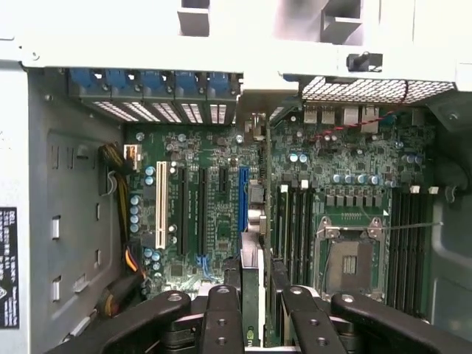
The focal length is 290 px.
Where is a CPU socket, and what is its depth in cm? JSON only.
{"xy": [346, 262], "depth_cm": 30.5}
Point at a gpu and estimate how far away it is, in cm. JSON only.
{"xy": [251, 284], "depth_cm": 13.1}
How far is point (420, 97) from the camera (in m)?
0.244
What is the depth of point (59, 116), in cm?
17.6
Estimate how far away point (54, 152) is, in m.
0.172
